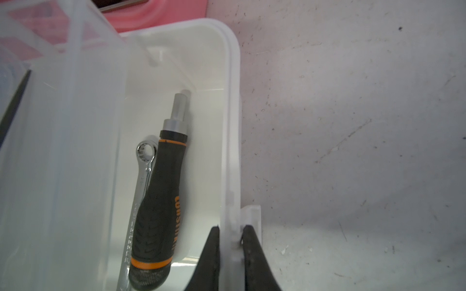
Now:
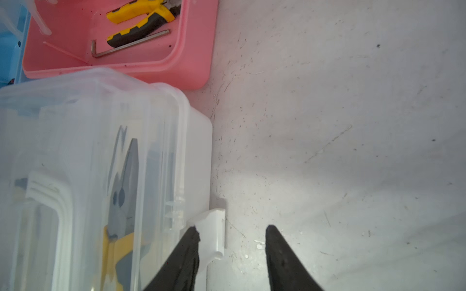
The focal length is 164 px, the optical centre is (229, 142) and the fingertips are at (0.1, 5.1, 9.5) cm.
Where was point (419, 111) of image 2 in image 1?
[447, 104]
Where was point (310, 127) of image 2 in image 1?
[322, 120]
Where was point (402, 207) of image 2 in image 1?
[431, 217]
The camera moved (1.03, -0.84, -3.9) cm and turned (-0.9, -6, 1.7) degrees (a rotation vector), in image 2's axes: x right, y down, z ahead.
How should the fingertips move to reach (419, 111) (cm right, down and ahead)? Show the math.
Same point in image 1: (447, 104)
Lens distortion: small
Without the rotation = (447, 104) rotated by (0.9, 6, -1.7) degrees = (502, 87)
Disparity in x = 502 - 419 = 83 px
Pixels from centre = 502 - 229 = 273 px
Depth = (focal length * move right - pixels from centre * move ahead) / disparity = (164 * 1.03 - 273 * (-3.9)) / 83 = (168.92 - (-1064.7)) / 83 = 1233.62 / 83 = 14.9 cm
Right of the camera ~ 17.4 cm
Down from the camera ~ -2.6 cm
From the fingertips = (right, down, depth) - fingertips = (17.4, -2.6, 14.9) - (0.1, 5.1, 9.5) = (17.3, -7.7, 5.4) cm
Between the fingers? no
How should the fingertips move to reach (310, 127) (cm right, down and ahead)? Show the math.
Same point in image 1: (322, 120)
Lens distortion: small
Without the rotation = (322, 120) rotated by (0.9, 6, -1.7) degrees = (346, 113)
Disparity in x = 346 - 310 = 36 px
Pixels from centre = 346 - 229 = 117 px
Depth = (focal length * move right - pixels from centre * move ahead) / disparity = (164 * 1.03 - 117 * (-3.9)) / 36 = (168.92 - (-456.3)) / 36 = 625.22 / 36 = 17.4 cm
Right of the camera = (x - centre x) * depth / focal length = (310 - 229) * 17.4 / 164 = 8.6 cm
Down from the camera = (y - centre y) * depth / focal length = (127 - 142) * 17.4 / 164 = -1.6 cm
From the fingertips = (right, down, depth) - fingertips = (8.6, -1.6, 17.4) - (0.1, 5.1, 9.5) = (8.5, -6.7, 7.9) cm
Between the fingers? no
